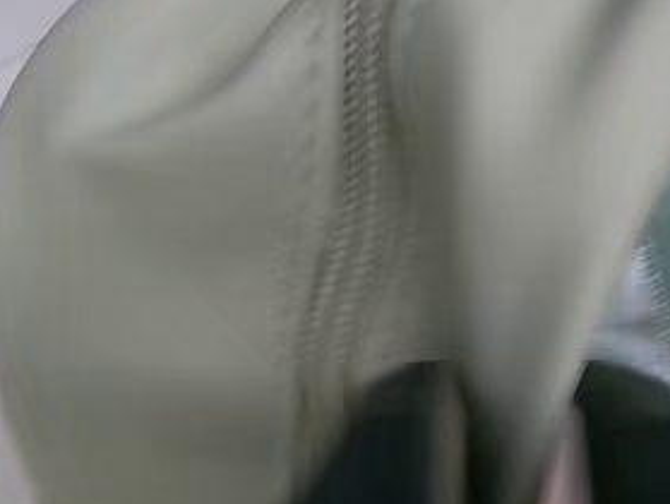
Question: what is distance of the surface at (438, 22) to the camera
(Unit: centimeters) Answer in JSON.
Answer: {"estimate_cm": 9.8}

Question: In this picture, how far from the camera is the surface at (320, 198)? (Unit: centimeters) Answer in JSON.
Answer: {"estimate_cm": 10.6}

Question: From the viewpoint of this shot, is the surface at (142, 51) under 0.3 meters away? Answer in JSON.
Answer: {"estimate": true}

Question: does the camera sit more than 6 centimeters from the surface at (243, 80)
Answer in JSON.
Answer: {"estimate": true}

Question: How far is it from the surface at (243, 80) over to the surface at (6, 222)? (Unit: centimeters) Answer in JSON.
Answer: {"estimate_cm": 3.5}

